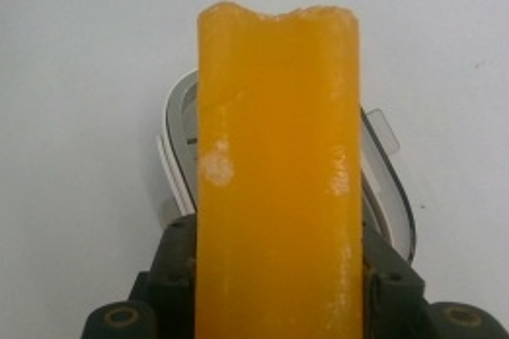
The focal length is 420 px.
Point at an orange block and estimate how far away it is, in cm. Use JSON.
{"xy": [279, 186], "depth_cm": 7.4}
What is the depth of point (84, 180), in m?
0.225
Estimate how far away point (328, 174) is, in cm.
7.4
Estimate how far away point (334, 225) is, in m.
0.074
